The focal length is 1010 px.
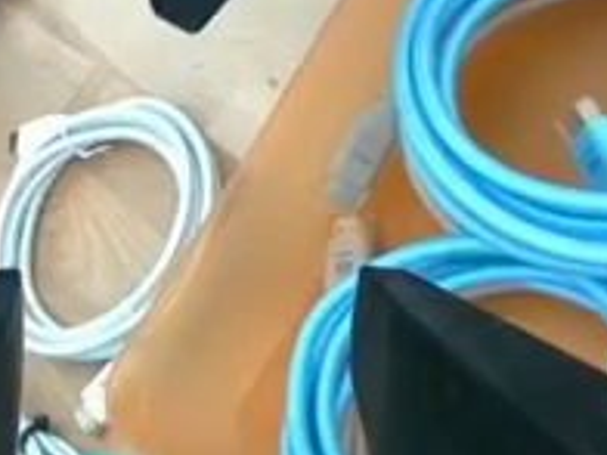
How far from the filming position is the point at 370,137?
1.254ft

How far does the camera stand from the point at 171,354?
35.2 cm

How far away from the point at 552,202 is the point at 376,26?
4.01 inches

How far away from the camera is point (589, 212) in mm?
304

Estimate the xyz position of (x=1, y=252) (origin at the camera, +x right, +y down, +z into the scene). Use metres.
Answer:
(-0.150, 0.013, 0.487)

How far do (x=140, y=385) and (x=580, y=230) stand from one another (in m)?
0.148

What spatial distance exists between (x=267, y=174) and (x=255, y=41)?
12.5 cm

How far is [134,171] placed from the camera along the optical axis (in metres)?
0.483

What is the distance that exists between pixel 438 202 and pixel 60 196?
0.775 feet

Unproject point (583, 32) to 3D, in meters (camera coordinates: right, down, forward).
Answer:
(0.098, -0.071, 0.386)

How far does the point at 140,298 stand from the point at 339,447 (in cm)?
13.4

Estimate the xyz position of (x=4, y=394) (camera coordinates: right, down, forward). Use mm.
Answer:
(-27, 15, 89)

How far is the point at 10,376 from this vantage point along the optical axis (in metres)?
0.093

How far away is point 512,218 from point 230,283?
0.102 metres

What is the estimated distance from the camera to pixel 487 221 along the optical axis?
1.038 feet

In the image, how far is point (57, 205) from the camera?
1.642ft

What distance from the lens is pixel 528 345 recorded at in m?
0.092

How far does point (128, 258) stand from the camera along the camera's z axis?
46.4 centimetres

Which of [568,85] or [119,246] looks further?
[119,246]
